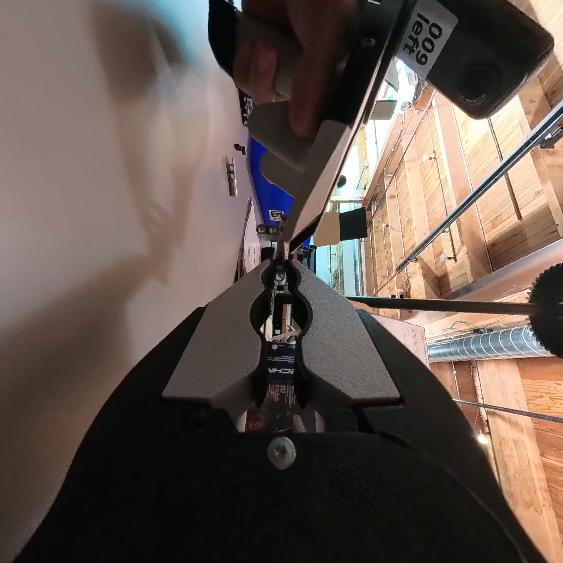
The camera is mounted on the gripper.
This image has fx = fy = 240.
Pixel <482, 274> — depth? Somewhere near 3338 millimeters.
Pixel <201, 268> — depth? Somewhere near 192 millimeters.
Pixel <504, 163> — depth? Somewhere near 2686 millimeters.
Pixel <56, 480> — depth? Somewhere near 79 millimeters.
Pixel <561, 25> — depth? Somewhere near 2594 millimeters.
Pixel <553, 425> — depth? Somewhere near 2474 millimeters.
